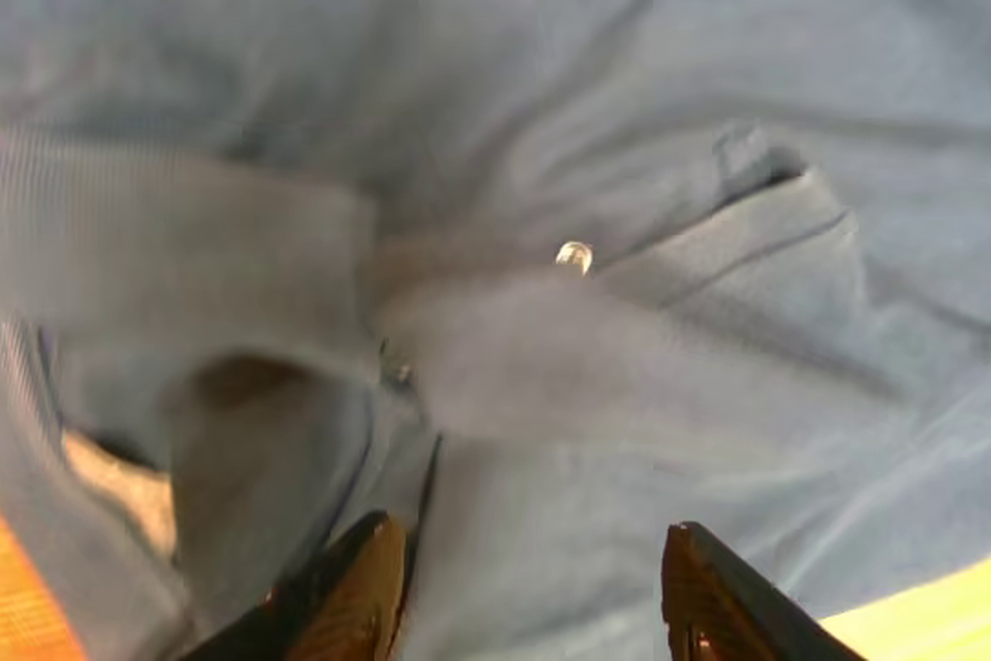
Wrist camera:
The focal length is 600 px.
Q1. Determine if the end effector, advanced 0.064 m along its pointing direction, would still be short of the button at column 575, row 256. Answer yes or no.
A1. yes

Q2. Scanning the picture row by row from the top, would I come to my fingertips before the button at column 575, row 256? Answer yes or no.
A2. No.

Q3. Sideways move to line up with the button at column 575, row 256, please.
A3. 12 mm to the right to line up with the button at column 575, row 256.

